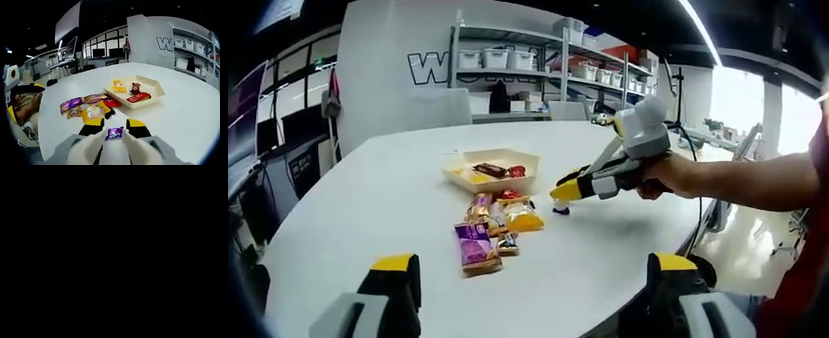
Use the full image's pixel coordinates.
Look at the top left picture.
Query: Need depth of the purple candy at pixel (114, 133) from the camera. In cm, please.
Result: Roughly 12.0 centimeters.
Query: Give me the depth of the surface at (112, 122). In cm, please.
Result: 15.0 centimeters from the camera.
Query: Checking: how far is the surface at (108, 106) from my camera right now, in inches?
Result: It's about 7.1 inches away.
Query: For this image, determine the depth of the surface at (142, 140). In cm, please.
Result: Depth: 4.9 centimeters.
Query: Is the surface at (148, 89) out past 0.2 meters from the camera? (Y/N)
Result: Y.
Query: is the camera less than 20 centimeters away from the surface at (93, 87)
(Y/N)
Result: N.
